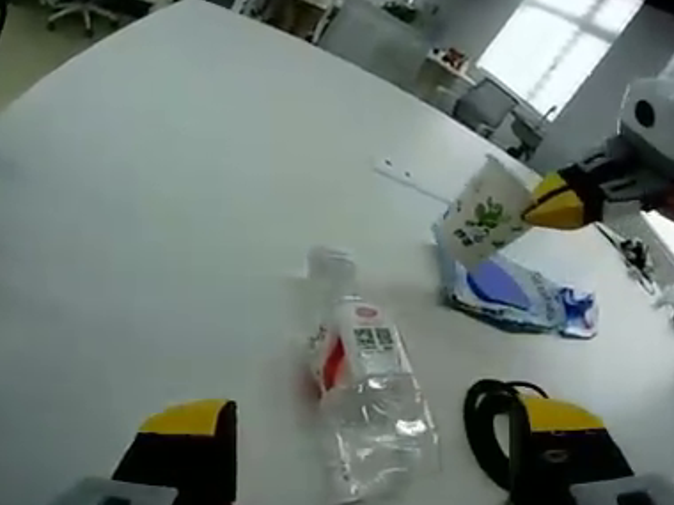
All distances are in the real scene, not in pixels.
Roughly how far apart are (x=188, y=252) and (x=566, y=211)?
28.4cm

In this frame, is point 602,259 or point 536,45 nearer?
point 602,259

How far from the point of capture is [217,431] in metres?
0.083

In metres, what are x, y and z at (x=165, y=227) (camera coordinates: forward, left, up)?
(0.261, 0.130, 0.018)

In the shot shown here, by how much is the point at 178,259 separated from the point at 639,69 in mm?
3478

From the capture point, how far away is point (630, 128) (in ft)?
0.741

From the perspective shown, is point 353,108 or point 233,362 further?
point 353,108

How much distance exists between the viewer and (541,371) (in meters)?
0.367

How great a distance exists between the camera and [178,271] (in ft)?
0.794

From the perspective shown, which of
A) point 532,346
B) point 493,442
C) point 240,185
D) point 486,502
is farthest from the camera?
point 532,346

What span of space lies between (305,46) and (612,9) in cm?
365.2

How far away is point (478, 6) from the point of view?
14.031 ft

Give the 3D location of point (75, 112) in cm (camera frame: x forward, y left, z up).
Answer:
(28.4, 26.4, 13.3)

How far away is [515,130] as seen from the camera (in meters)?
2.867

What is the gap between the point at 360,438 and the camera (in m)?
0.188

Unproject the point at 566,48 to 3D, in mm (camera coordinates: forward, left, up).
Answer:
(2869, -2309, 2095)

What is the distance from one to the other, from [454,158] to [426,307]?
52.9 centimetres

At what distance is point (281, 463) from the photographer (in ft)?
0.604

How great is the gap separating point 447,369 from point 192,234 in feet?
0.780

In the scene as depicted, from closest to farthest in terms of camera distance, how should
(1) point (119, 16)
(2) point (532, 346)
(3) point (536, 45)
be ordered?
(2) point (532, 346), (1) point (119, 16), (3) point (536, 45)

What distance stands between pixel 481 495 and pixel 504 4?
5.415 m

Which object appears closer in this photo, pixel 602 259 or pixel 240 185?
pixel 240 185

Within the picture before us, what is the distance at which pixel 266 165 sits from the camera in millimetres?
387
